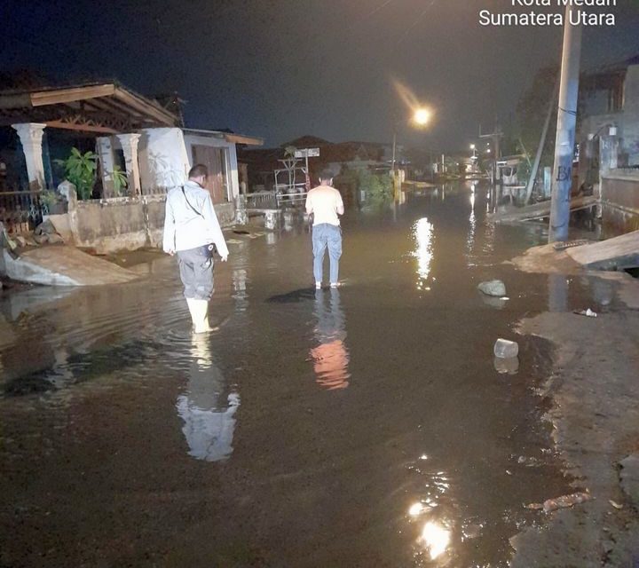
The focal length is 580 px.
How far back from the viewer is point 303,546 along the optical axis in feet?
9.66

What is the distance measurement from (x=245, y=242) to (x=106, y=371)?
1213 cm

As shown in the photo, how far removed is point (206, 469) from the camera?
3.76 metres

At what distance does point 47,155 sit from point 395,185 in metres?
33.4

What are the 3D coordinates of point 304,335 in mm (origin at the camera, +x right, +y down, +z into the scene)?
(-176, 612, 6910)

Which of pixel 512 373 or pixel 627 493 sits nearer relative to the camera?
pixel 627 493

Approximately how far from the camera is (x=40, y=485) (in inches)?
143

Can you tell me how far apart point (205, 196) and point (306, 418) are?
3.38 m

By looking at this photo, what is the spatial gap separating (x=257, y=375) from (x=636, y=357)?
3.57m

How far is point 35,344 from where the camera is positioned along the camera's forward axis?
7.00 m

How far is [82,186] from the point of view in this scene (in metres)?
14.4

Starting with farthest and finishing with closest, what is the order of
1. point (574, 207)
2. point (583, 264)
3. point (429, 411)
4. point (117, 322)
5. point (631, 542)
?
1. point (574, 207)
2. point (583, 264)
3. point (117, 322)
4. point (429, 411)
5. point (631, 542)

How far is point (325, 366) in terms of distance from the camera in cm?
575

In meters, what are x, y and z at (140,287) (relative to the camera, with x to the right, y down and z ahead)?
(-3.23, 0.07, 10.41)

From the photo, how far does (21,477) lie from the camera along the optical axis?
3.74m

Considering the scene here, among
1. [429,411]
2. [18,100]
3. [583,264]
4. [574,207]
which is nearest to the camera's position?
[429,411]

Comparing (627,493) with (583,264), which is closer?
(627,493)

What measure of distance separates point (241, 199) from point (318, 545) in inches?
851

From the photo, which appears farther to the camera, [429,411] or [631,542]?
[429,411]

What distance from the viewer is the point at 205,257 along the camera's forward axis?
273 inches

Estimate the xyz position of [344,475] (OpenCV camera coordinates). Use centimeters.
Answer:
(16, 121, 363)

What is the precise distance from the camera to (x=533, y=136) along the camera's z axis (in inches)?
1373

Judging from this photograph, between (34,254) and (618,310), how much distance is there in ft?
33.4
